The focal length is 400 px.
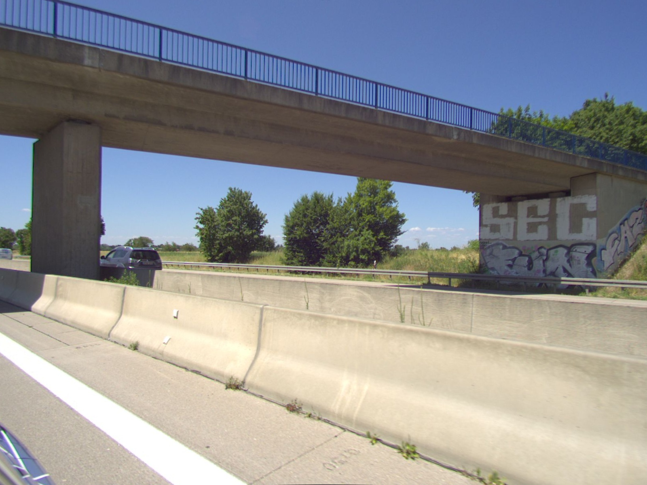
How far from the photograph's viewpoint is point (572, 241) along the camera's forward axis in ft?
70.5

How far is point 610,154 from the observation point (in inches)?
835

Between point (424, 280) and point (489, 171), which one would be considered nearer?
point (489, 171)

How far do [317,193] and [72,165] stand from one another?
78.4 feet

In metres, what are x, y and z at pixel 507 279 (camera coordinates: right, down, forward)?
(9.50, 1.88, 20.73)

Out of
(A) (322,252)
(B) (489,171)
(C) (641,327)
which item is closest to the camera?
(C) (641,327)

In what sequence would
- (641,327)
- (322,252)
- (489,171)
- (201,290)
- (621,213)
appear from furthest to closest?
(322,252) > (621,213) > (489,171) > (201,290) > (641,327)

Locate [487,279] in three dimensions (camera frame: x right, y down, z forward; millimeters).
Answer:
(8725, 1898, 21334)

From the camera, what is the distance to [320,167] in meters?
17.3

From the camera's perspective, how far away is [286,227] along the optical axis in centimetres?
3621

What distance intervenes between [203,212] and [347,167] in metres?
32.6

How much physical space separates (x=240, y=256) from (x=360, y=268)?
59.8ft

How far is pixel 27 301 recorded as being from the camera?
9888 millimetres

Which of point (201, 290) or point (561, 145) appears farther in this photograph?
point (561, 145)

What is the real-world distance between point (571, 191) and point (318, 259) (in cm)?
1952

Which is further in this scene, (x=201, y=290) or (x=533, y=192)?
(x=533, y=192)

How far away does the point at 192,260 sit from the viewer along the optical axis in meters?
17.4

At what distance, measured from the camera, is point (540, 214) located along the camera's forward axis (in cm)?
2262

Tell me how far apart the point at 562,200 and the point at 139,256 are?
21719mm

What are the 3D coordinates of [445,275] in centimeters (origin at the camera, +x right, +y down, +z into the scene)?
(698, 182, 2294)

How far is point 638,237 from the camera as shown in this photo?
22754mm

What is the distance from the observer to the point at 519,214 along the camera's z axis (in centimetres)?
2336

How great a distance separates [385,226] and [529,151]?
690 inches
